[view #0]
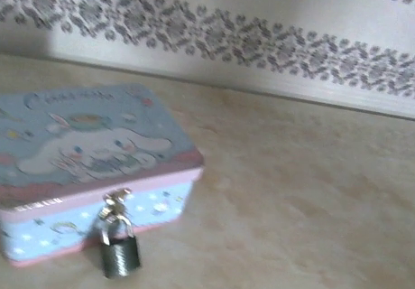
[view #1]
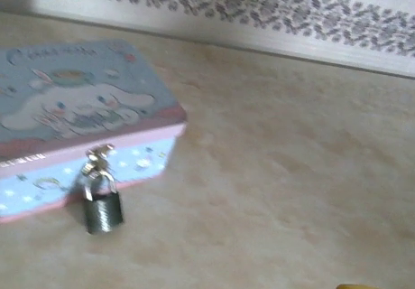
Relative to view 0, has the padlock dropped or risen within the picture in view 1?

Risen.

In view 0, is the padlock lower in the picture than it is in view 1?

Yes.

